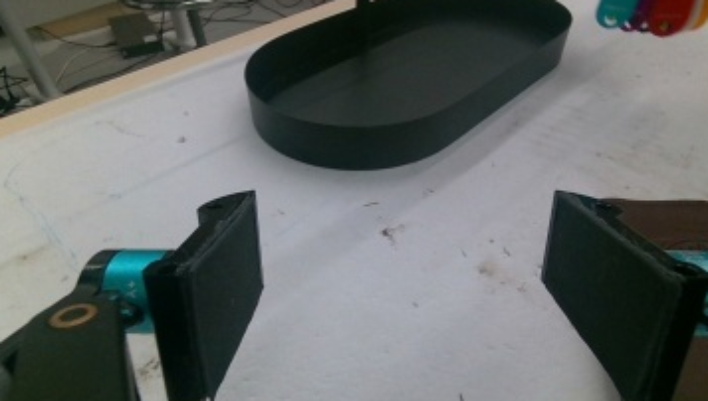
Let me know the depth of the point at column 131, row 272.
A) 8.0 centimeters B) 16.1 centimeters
A
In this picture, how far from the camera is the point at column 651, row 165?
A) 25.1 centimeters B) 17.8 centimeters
A
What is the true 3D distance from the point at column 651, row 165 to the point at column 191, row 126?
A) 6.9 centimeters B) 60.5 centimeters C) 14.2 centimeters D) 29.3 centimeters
D
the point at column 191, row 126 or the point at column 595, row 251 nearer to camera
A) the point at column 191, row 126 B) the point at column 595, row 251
B
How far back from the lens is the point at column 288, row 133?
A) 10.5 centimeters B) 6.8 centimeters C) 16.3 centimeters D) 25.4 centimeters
D
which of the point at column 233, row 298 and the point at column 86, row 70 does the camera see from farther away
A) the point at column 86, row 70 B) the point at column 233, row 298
A
